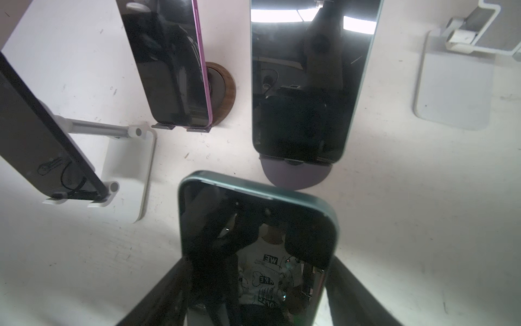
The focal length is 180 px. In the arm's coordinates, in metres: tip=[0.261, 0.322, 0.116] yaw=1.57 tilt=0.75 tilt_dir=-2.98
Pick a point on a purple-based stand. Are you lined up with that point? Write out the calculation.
Purple-based stand: at (296, 174)
Where the gripper would land if it went straight down: (259, 265)
Error right in the image ≈ 0.026 m
Error up in the image ≈ 0.065 m
Image right, in the arm's axes = (cos(yaw), sin(yaw)) = (cos(1.57), sin(1.57)) = (0.001, 1.000)
Image up, in the arm's axes = (-sin(yaw), cos(yaw)) = (-1.000, 0.001)
Move = error right · image right + error up · image up = 0.026 · (0.001, 1.000) + 0.065 · (-1.000, 0.001) = (-0.065, 0.026) m
Target = tip + move = (0.261, 0.322) + (-0.065, 0.026) = (0.196, 0.348) m
Distance to move = √((-0.065)² + 0.026²) = 0.070 m
Lined up (within 0.02 m)? 0.070 ≥ 0.02, so no
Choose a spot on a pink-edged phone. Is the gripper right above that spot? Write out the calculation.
Pink-edged phone: at (172, 65)
Where the gripper would land if it went straight down: (259, 265)
Error right in the image ≈ -0.090 m
Error up in the image ≈ 0.151 m
Image right, in the arm's axes = (cos(yaw), sin(yaw)) = (cos(1.57), sin(1.57)) = (0.001, 1.000)
Image up, in the arm's axes = (-sin(yaw), cos(yaw)) = (-1.000, 0.001)
Move = error right · image right + error up · image up = -0.090 · (0.001, 1.000) + 0.151 · (-1.000, 0.001) = (-0.151, -0.090) m
Target = tip + move = (0.261, 0.322) + (-0.151, -0.090) = (0.110, 0.232) m
Distance to move = √((-0.151)² + (-0.090)²) = 0.176 m
Lined up (within 0.02 m)? 0.176 ≥ 0.02, so no
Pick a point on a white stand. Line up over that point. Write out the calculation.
White stand: at (127, 174)
Where the gripper would land if it went straight down: (259, 265)
Error right in the image ≈ -0.186 m
Error up in the image ≈ 0.068 m
Image right, in the arm's axes = (cos(yaw), sin(yaw)) = (cos(1.57), sin(1.57)) = (0.001, 1.000)
Image up, in the arm's axes = (-sin(yaw), cos(yaw)) = (-1.000, 0.001)
Move = error right · image right + error up · image up = -0.186 · (0.001, 1.000) + 0.068 · (-1.000, 0.001) = (-0.068, -0.186) m
Target = tip + move = (0.261, 0.322) + (-0.068, -0.186) = (0.193, 0.136) m
Distance to move = √((-0.068)² + (-0.186)²) = 0.198 m
Lined up already (within 0.02 m)? 0.198 ≥ 0.02, so no
